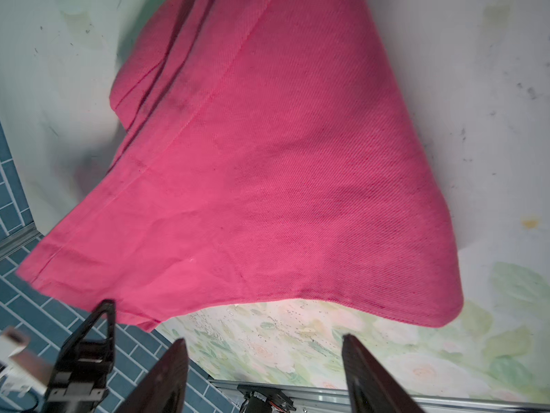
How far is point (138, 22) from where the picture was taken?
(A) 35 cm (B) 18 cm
(B)
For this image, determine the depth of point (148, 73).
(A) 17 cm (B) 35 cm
(A)
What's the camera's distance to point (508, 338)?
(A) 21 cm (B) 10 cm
(A)
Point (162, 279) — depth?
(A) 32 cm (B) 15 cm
(A)
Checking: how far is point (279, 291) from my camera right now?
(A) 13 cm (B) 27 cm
(B)
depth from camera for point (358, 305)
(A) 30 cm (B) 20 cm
(B)
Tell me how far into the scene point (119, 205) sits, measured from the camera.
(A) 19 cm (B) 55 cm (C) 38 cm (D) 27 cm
(D)
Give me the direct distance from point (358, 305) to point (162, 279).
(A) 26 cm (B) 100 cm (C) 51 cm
(A)
